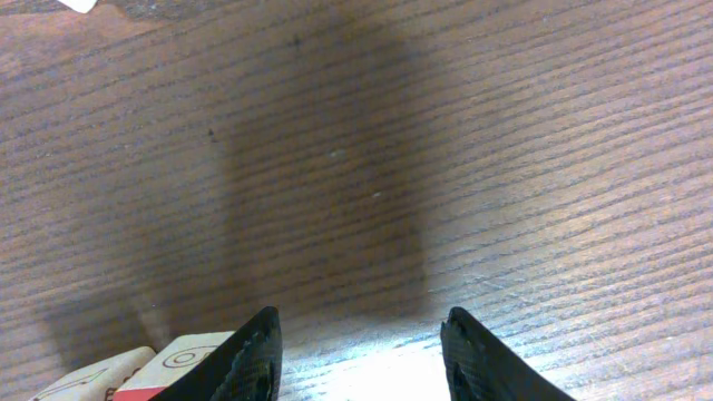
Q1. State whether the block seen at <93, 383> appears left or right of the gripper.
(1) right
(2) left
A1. (2) left

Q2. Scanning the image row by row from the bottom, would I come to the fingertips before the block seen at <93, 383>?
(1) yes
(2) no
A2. (2) no

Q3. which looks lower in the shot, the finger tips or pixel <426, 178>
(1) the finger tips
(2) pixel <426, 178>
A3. (1) the finger tips

